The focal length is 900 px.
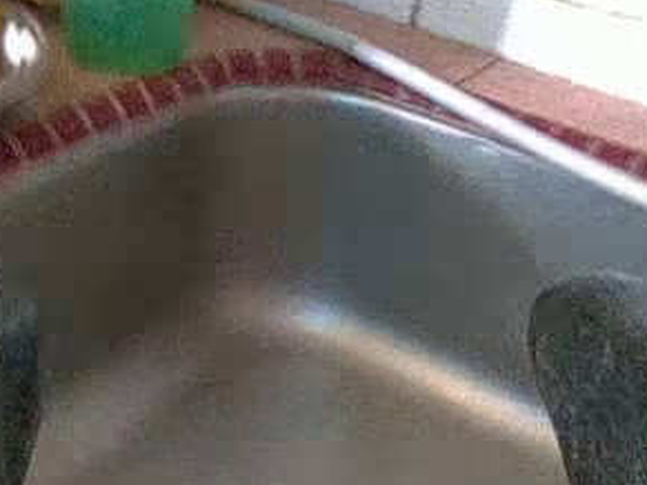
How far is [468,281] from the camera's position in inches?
17.75

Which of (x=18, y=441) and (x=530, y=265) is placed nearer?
(x=18, y=441)

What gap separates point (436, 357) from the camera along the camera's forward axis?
47.3cm

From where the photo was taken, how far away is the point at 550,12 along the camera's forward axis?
47.9 cm

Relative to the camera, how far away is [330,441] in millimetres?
446

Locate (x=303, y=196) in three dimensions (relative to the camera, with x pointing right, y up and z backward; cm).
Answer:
(-1.2, 2.4, -46.6)

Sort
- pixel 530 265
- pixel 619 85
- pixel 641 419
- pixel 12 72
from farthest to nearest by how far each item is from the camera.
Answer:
pixel 619 85 > pixel 530 265 > pixel 12 72 > pixel 641 419

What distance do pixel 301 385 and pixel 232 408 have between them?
0.134ft

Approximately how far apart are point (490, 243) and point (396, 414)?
102 mm

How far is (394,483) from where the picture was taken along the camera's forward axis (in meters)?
0.43

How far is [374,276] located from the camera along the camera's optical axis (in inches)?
18.76

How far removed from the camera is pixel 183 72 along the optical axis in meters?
0.42

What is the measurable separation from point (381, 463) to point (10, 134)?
0.769ft

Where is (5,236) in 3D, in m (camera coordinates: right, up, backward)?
(-0.128, 0.002, -0.345)

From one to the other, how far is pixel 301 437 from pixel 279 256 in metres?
0.10

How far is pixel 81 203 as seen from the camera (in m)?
0.38

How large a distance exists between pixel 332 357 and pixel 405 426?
0.181 ft

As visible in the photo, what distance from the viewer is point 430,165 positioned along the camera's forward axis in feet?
1.44

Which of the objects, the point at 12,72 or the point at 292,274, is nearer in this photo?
the point at 12,72

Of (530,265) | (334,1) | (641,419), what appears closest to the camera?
(641,419)

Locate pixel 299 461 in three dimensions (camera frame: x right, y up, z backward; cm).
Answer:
(-1.3, -10.6, -43.3)

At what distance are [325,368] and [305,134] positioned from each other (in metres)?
0.13
